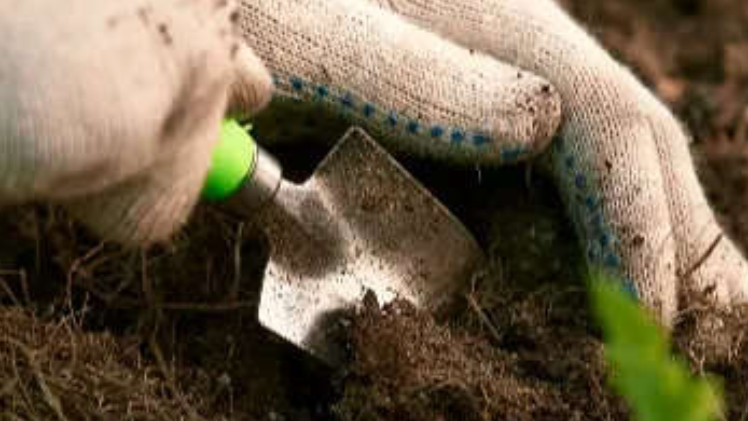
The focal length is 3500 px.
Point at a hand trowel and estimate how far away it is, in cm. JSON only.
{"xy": [341, 238], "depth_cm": 87.6}
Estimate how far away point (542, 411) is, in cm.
84.5
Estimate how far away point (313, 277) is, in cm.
87.7
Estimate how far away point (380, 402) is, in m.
0.838
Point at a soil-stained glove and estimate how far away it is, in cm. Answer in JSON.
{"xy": [475, 78], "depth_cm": 87.9}
